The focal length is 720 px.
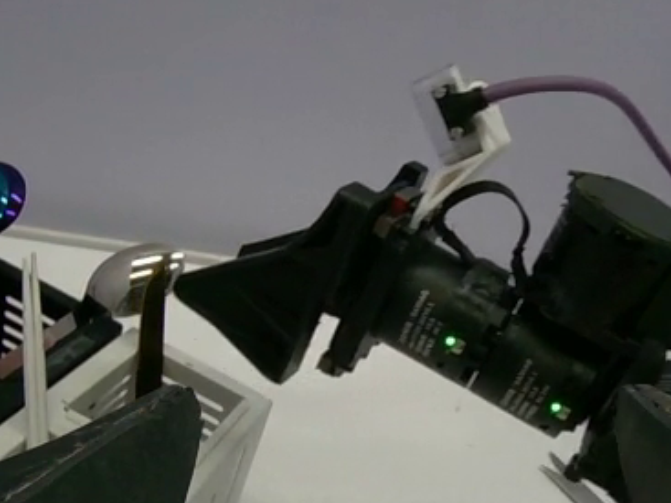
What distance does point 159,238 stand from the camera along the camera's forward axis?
2.708 ft

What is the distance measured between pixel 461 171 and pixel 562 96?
545 mm

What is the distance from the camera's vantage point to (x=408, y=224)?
12.81 inches

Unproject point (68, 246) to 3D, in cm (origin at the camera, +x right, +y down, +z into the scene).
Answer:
(-26.8, -0.3, 77.2)

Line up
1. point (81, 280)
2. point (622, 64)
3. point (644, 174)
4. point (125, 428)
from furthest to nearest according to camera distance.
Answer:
point (644, 174), point (622, 64), point (81, 280), point (125, 428)

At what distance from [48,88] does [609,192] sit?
573mm

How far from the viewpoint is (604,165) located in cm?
87.3

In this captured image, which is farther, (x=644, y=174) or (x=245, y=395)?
(x=644, y=174)

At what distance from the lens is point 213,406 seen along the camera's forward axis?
47.7 centimetres

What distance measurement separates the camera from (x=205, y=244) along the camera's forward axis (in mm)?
838

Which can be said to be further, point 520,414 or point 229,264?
point 229,264

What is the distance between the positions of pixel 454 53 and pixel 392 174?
0.492 feet

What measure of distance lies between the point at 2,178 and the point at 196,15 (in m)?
0.276

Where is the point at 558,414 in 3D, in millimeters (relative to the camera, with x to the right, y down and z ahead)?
(103, 75, 315)

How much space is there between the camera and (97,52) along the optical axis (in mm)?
701

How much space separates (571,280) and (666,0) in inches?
23.76

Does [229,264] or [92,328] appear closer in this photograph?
[229,264]

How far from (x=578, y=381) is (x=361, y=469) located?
347 mm

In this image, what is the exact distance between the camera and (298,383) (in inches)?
27.10

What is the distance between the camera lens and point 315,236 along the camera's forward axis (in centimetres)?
32.5

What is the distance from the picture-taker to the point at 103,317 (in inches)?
18.96

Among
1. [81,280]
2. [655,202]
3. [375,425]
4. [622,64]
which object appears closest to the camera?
[655,202]

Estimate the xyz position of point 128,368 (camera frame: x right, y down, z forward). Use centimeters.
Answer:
(-13.1, 7.6, 47.4)
